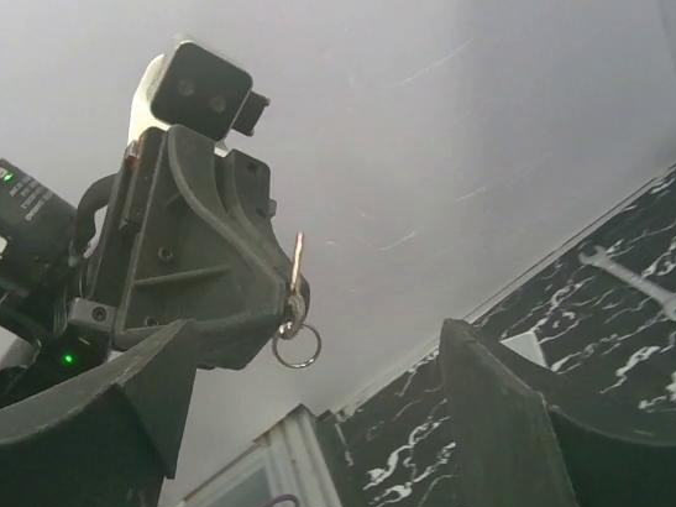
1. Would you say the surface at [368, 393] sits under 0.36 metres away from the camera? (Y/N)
N
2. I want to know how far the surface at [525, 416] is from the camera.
8.7 centimetres
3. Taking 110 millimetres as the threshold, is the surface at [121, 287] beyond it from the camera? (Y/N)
Y
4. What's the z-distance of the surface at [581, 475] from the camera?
6.9 centimetres
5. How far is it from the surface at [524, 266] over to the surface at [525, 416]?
76.6 centimetres
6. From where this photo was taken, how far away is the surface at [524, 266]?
81.1 centimetres
